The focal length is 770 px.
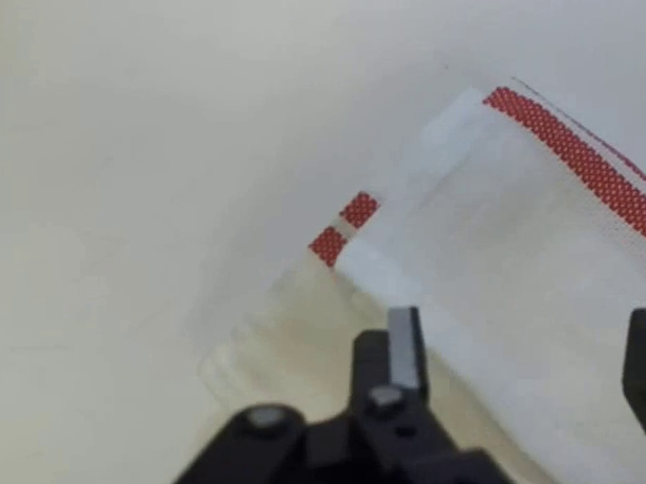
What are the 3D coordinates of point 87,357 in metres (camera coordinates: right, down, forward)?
(-0.089, 0.044, 0.299)

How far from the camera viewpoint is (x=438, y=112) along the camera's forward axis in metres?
0.266

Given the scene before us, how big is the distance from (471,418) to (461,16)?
0.451ft

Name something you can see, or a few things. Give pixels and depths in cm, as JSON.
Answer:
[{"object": "white towel", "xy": [539, 250], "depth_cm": 25.3}]

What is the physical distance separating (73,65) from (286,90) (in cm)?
8.3

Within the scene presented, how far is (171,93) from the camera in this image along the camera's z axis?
0.954 ft

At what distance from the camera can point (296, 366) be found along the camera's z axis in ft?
0.901

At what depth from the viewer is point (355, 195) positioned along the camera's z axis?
273 millimetres

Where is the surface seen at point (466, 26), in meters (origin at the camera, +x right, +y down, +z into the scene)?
(0.050, -0.074, 0.266)

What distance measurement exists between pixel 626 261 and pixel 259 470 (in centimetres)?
18.0

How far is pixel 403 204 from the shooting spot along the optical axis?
26.3 cm

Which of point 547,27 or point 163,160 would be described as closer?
point 547,27

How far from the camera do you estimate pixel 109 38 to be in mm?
297

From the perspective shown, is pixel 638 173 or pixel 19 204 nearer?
pixel 638 173

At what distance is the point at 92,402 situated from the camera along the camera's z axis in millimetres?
298

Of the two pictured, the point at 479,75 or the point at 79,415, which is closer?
the point at 479,75

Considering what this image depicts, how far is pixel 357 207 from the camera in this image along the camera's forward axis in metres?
0.267

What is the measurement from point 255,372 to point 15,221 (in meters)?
0.112
